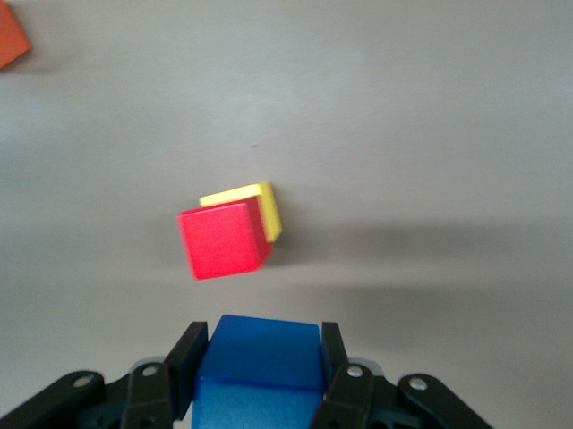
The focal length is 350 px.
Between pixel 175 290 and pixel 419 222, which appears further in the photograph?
pixel 175 290

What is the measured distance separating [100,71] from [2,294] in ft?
0.91

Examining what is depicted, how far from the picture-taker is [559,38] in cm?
28.1

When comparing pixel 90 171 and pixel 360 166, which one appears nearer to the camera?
pixel 360 166

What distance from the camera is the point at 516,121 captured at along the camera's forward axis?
0.29 metres

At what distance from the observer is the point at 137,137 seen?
1.118ft

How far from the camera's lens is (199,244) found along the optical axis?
242mm

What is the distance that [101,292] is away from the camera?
37.3cm

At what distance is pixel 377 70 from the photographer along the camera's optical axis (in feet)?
0.99

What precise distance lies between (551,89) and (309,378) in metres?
0.31

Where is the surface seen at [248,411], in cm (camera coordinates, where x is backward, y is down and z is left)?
(-12.6, 7.2, 1.5)

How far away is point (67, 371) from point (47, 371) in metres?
0.03

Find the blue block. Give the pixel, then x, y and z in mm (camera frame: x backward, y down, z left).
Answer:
(260, 372), at (-131, 59, 11)

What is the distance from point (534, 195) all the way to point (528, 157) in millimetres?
33

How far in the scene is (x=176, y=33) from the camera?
0.32 metres

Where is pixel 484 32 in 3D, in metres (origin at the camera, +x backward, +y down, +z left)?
(-0.287, -0.154, -0.164)

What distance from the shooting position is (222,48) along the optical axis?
0.32 meters

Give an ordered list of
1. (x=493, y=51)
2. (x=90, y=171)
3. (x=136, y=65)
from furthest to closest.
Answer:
(x=90, y=171) > (x=136, y=65) > (x=493, y=51)
